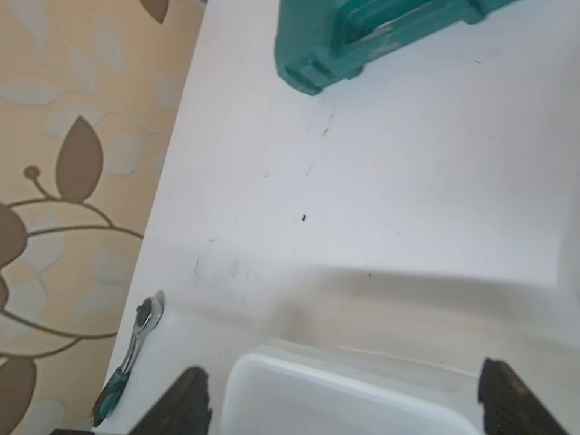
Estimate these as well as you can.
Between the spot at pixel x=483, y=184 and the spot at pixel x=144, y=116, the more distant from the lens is the spot at pixel x=144, y=116.
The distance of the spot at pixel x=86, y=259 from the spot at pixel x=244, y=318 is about 13 inches.
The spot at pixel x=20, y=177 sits 23 inches from the camera.
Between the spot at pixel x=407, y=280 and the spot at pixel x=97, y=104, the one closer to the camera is the spot at pixel x=407, y=280.
